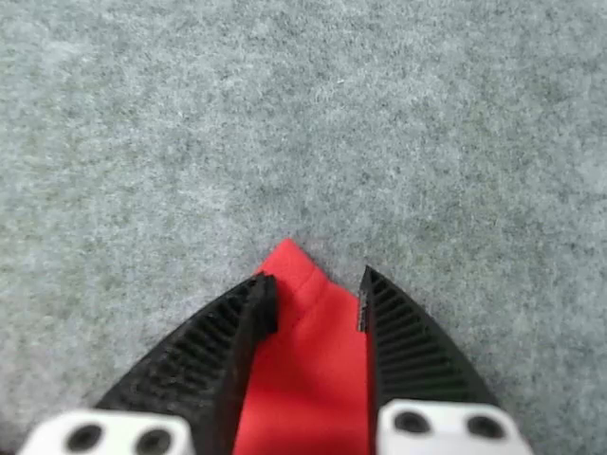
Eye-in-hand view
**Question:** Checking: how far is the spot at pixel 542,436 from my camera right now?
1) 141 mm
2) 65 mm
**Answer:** 1

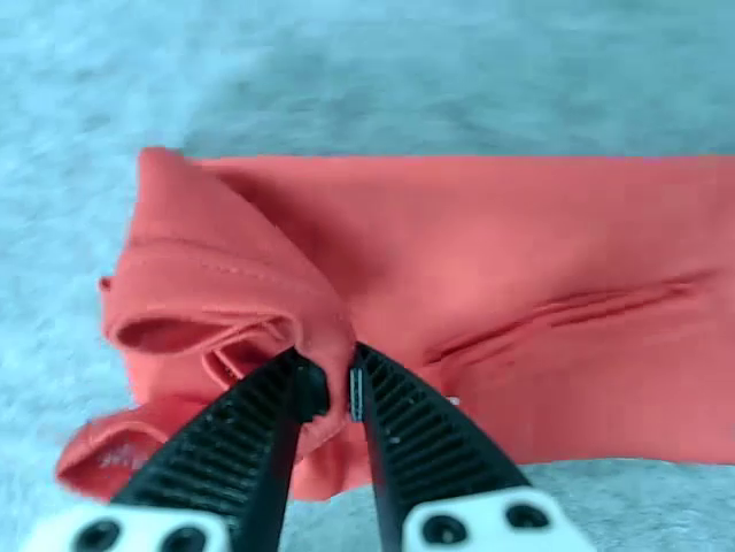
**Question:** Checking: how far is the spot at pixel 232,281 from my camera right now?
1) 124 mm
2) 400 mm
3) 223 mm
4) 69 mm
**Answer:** 1

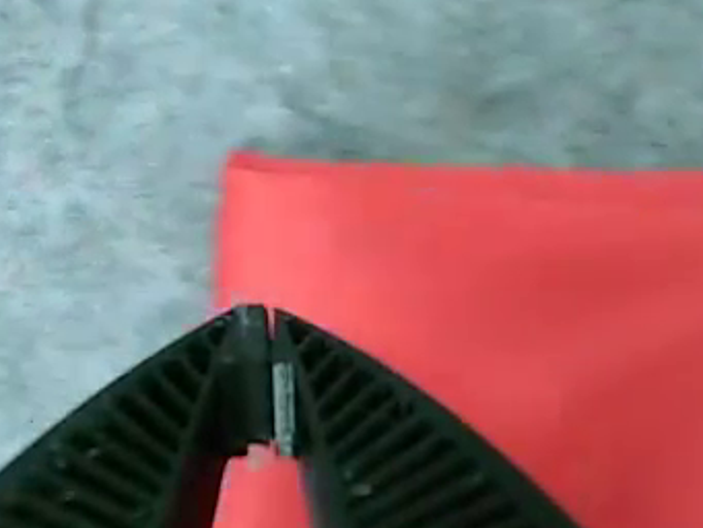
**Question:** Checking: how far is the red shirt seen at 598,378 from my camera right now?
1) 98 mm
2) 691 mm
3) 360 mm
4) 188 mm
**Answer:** 4

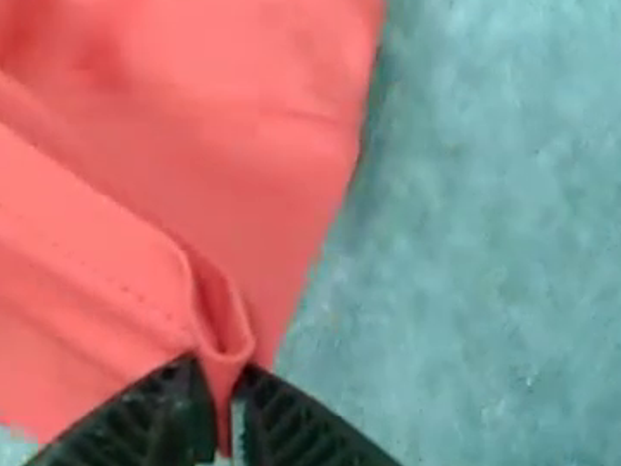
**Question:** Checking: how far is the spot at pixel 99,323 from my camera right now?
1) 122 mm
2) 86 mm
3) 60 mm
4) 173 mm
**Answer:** 4

